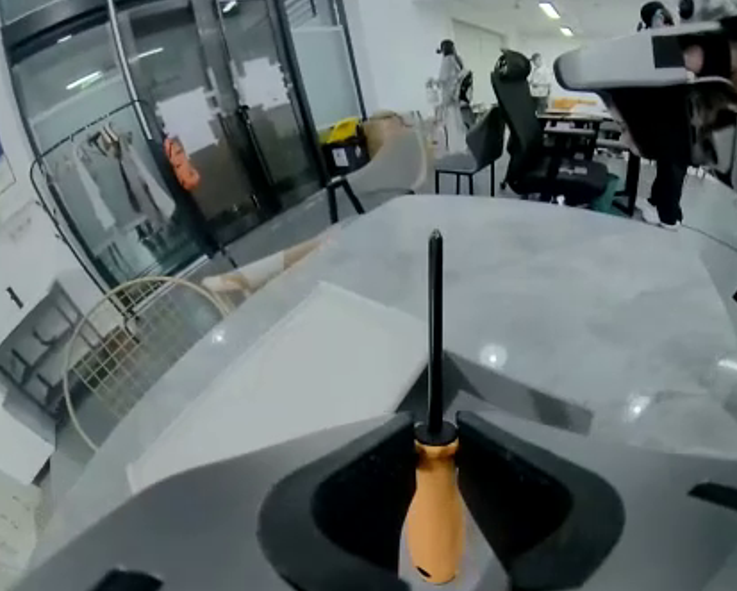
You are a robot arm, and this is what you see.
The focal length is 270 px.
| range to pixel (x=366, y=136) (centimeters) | 323 |
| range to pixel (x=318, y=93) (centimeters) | 286 |
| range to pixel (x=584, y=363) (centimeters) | 19 |
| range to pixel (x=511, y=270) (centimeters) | 31 |
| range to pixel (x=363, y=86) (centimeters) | 306 |
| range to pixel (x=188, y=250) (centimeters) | 253 |
